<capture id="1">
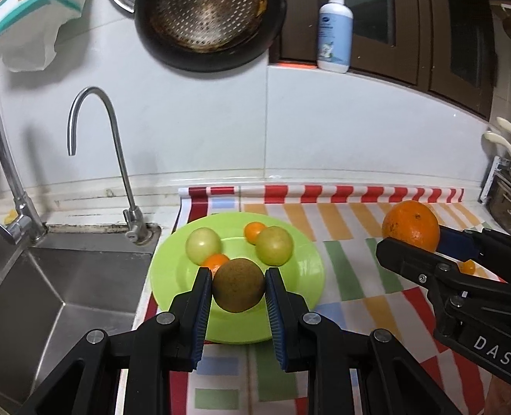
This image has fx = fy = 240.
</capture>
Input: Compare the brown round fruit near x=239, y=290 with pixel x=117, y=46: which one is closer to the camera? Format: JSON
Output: {"value": "brown round fruit near x=239, y=290"}
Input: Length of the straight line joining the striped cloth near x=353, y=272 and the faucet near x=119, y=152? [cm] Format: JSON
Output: {"value_cm": 37.2}
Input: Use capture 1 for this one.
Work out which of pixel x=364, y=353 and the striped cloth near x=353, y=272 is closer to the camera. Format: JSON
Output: {"value": "pixel x=364, y=353"}
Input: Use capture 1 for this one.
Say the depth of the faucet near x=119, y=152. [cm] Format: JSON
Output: {"value_cm": 28.8}
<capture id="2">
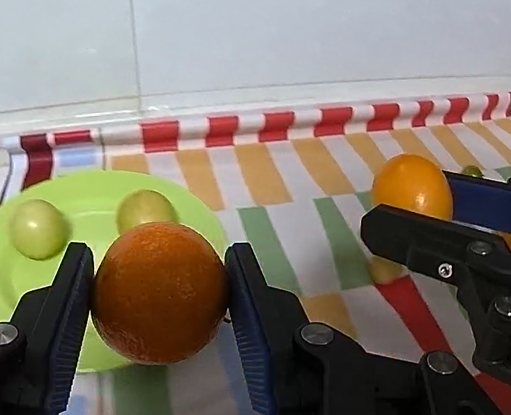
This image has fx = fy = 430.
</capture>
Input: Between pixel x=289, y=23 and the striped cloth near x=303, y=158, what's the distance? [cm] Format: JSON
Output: {"value_cm": 15.2}
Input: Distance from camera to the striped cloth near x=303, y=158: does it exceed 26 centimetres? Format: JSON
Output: {"value": true}
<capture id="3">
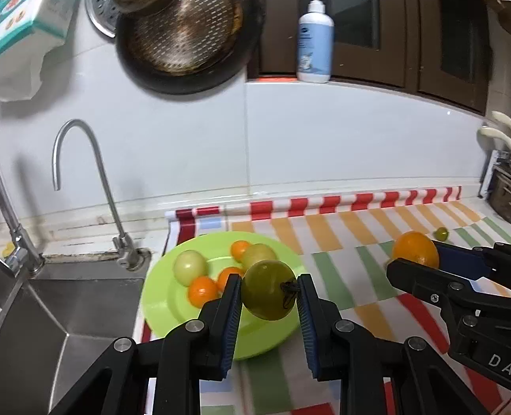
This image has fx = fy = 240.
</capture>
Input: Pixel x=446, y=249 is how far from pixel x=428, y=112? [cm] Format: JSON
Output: {"value_cm": 45.2}
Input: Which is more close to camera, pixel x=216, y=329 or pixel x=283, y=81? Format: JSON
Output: {"value": "pixel x=216, y=329"}
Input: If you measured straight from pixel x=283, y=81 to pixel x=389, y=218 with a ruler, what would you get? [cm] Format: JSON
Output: {"value_cm": 33.7}
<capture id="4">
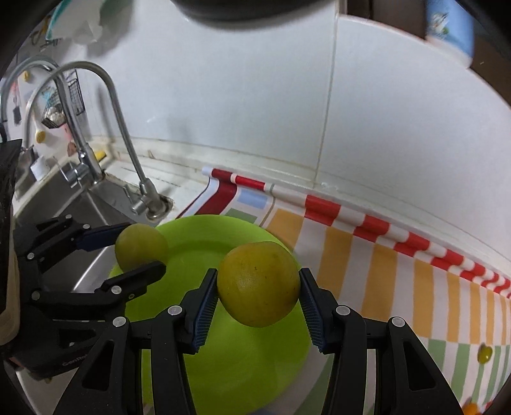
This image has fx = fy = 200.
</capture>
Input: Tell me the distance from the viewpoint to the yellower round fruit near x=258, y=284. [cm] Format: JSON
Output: {"value_cm": 8.9}
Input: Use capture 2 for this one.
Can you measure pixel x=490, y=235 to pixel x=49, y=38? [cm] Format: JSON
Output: {"value_cm": 42.2}
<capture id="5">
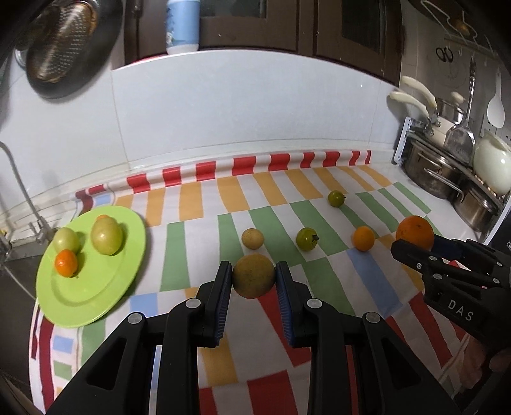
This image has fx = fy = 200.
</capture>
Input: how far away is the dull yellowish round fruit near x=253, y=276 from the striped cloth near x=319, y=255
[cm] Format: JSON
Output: {"value_cm": 15.6}
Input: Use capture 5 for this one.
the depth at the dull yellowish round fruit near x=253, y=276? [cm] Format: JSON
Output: {"value_cm": 10.9}
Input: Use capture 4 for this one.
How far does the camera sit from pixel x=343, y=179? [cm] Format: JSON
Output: {"value_cm": 21.9}
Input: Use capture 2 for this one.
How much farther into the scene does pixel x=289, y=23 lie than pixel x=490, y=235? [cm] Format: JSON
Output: {"value_cm": 32.2}
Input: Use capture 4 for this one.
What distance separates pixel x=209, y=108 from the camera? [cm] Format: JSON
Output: {"value_cm": 22.8}
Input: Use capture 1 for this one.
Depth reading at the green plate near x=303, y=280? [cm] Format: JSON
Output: {"value_cm": 28.1}
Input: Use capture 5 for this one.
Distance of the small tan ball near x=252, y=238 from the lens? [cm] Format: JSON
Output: {"value_cm": 23.7}
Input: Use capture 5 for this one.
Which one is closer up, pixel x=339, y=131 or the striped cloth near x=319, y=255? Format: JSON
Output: {"value": "striped cloth near x=319, y=255"}
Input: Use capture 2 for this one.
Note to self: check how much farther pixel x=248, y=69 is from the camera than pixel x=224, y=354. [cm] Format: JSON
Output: {"value_cm": 17.6}
